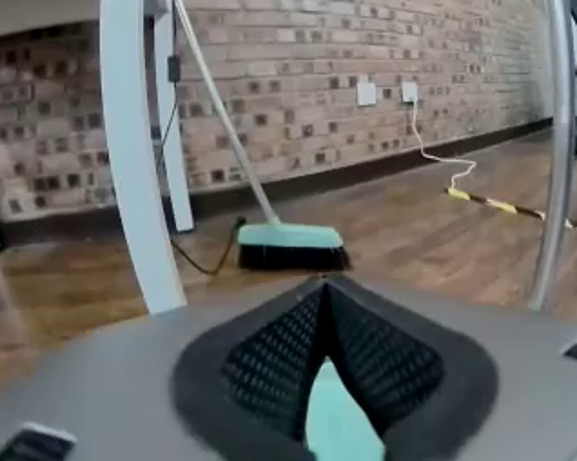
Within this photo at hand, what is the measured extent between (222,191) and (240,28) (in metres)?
0.575

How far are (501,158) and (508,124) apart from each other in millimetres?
558

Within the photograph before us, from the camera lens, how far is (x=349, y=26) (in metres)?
0.850

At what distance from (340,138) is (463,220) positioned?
21.86 inches

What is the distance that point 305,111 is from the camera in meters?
0.936

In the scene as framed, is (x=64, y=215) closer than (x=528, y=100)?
Yes

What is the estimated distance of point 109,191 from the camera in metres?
0.826

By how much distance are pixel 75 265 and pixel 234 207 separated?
1.738 feet

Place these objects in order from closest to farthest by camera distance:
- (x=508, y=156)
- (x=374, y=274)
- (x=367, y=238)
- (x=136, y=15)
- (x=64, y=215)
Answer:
(x=136, y=15)
(x=374, y=274)
(x=367, y=238)
(x=64, y=215)
(x=508, y=156)

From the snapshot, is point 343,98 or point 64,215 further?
point 343,98

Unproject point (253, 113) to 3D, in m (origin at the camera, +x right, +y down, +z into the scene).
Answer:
(-0.128, -0.397, 0.878)

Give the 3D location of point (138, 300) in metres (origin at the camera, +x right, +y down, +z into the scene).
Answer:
(-0.311, 0.160, 0.567)

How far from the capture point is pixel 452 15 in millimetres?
976

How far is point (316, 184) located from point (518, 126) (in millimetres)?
1626

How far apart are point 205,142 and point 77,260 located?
0.534 metres

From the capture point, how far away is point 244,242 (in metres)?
0.625

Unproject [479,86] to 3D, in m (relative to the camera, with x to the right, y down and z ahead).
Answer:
(1.117, -0.763, 1.202)

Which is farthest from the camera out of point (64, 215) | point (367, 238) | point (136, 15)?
point (64, 215)

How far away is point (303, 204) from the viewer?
0.990 m

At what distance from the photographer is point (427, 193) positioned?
3.031 feet

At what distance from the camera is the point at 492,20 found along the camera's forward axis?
107.7 centimetres

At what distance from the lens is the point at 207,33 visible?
2.356 feet

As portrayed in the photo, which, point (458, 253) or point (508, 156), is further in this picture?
point (508, 156)
